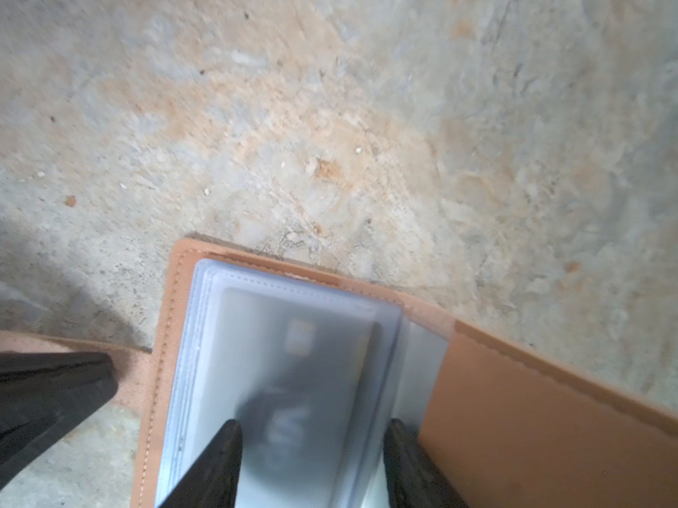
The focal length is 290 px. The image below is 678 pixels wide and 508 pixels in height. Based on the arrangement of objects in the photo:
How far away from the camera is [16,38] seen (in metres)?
0.085

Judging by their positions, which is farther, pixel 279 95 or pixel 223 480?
pixel 279 95

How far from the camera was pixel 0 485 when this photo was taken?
7.2 centimetres

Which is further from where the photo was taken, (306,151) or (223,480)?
(306,151)

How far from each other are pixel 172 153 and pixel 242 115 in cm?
2.7

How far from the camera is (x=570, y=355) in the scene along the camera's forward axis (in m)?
0.116

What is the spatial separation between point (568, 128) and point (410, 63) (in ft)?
0.190

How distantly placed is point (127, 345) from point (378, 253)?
97 millimetres

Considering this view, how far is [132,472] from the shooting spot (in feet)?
0.327

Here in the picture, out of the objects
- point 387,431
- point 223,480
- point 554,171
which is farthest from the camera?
point 554,171

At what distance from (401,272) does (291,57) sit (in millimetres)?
77

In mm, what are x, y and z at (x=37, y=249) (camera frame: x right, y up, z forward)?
(-106, 2, 90)

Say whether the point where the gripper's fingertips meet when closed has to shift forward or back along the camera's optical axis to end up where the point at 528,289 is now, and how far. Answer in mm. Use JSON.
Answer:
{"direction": "forward", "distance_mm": 20}

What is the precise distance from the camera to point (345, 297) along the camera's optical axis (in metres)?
0.103

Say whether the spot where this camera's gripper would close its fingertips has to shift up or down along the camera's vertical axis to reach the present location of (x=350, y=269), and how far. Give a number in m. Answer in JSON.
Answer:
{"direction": "up", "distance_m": 0.050}

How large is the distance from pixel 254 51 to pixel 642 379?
0.594ft

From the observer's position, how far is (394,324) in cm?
10.6

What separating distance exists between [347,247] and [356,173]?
0.024 m

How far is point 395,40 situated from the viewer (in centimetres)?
9.9

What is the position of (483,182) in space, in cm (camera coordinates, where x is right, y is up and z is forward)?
(4.9, 2.3, 10.6)

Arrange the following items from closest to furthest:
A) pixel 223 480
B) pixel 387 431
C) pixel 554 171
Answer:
pixel 223 480, pixel 387 431, pixel 554 171

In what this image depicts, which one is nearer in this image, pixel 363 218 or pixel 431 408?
pixel 431 408

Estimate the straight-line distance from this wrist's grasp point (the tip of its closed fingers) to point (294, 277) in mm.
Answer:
49

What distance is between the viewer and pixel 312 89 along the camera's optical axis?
0.097 m

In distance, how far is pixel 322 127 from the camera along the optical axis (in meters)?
0.099

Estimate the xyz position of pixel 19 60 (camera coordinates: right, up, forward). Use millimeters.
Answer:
(-104, 59, 86)

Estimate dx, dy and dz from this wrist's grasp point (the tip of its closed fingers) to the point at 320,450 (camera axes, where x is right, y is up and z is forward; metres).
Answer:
(0.002, -0.017, 0.017)
